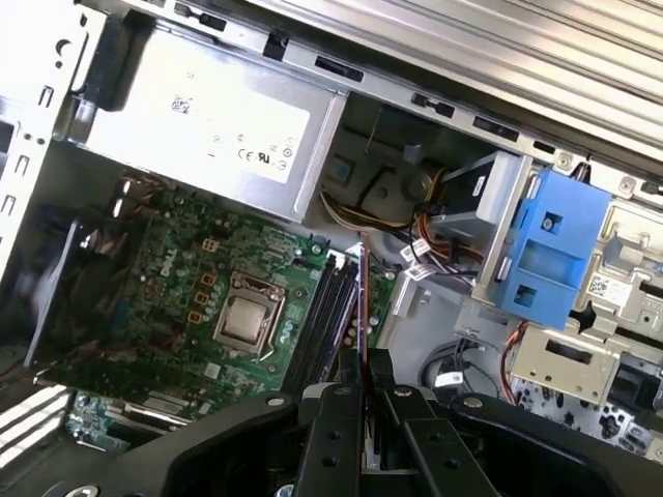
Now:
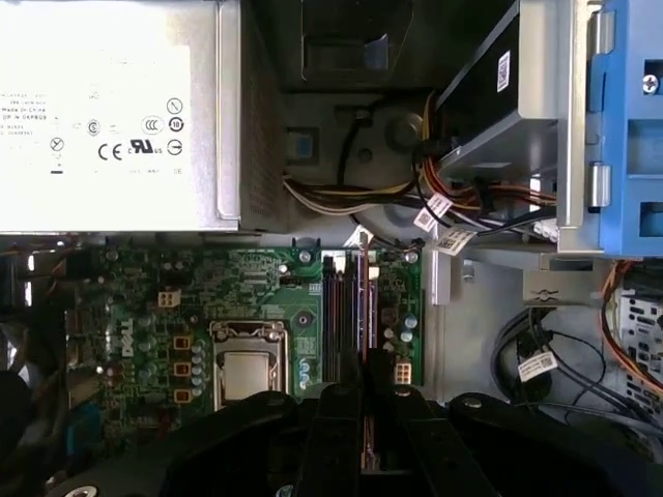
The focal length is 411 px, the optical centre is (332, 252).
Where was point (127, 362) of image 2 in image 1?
[162, 280]
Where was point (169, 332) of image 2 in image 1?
[200, 269]
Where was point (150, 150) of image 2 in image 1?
[268, 162]
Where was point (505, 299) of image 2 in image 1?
[445, 329]
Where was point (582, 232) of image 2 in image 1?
[487, 290]
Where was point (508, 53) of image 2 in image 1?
[483, 177]
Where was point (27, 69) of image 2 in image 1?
[215, 92]
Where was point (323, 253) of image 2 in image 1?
[330, 251]
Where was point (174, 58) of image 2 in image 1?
[299, 116]
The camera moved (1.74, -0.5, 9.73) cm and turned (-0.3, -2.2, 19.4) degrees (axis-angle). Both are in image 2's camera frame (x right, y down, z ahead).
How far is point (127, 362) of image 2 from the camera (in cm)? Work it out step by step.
Match in image 1: (162, 280)
Lens distortion: small
With the camera's turn undone = (162, 280) rotated by (0.3, 2.2, -19.4) degrees = (198, 329)
Shift in x = 198 − 127 = 71 px
Pixels from centre = 198 − 332 = -134 px
Depth = (focal length × move right − pixels from centre × move ahead) / shift = (411 × 1.74 − (-134) × 9.73) / 71 = (715.14 − (-1303.82)) / 71 = 2018.96 / 71 = 28.4 cm
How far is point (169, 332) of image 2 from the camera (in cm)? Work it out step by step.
Match in image 1: (200, 269)
Lens distortion: small
With the camera's turn undone = (200, 269) rotated by (0.3, 2.2, -19.4) degrees = (230, 306)
Shift in x = 230 − 169 = 61 px
Pixels from centre = 230 − 332 = -102 px
Depth = (focal length × move right − pixels from centre × move ahead) / shift = (411 × 1.74 − (-102) × 9.73) / 61 = (715.14 − (-992.46)) / 61 = 1707.6 / 61 = 28.0 cm
